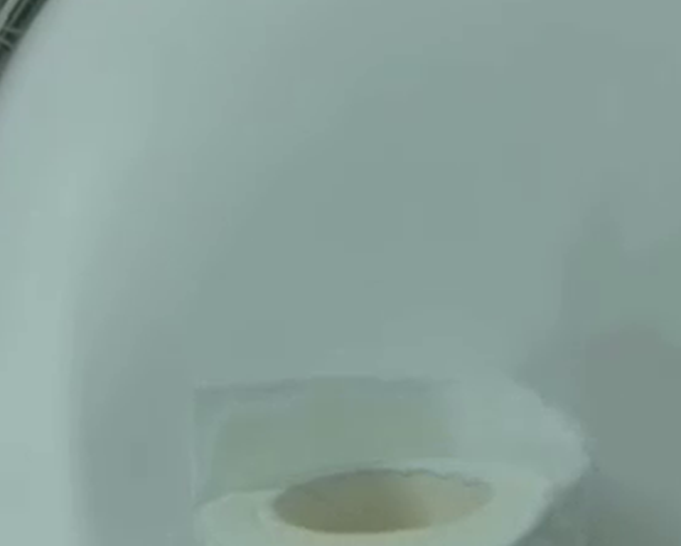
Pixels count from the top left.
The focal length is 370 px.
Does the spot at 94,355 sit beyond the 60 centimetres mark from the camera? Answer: No.
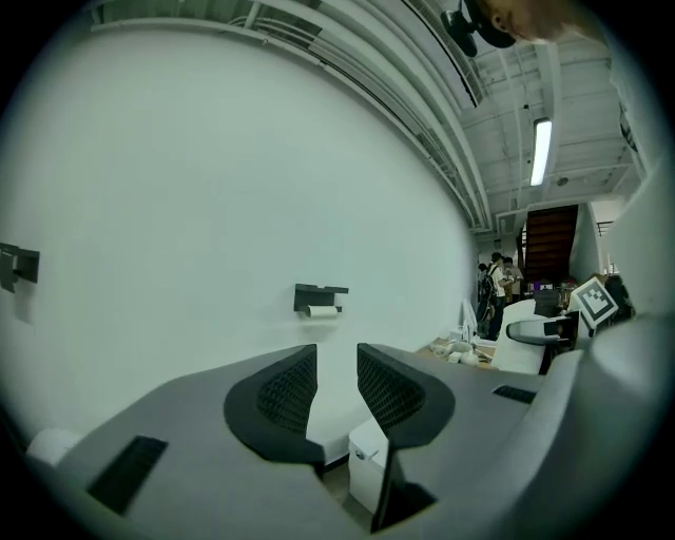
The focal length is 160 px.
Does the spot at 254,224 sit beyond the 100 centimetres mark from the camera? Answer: No.
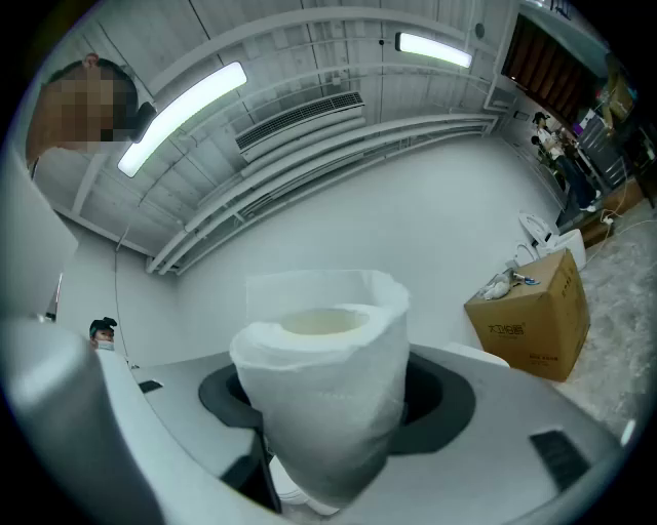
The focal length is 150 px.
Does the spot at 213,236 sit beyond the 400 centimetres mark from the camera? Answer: No.
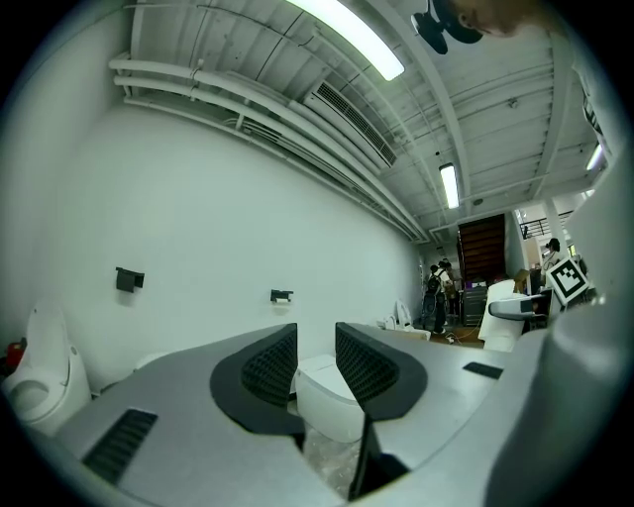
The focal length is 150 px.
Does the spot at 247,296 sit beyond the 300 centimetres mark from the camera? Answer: No.
